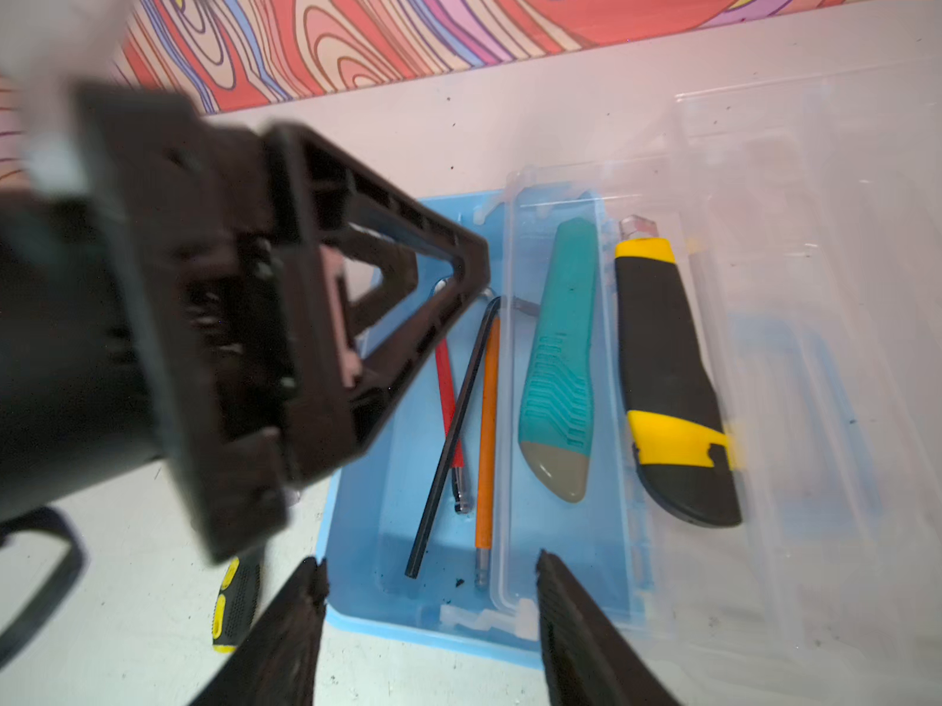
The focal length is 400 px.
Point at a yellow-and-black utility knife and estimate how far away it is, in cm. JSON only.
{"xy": [686, 474], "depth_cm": 16.4}
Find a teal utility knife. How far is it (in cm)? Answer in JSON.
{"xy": [556, 413], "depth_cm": 19.1}
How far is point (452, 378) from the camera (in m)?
0.306
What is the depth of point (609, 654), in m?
0.063
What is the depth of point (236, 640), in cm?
25.2
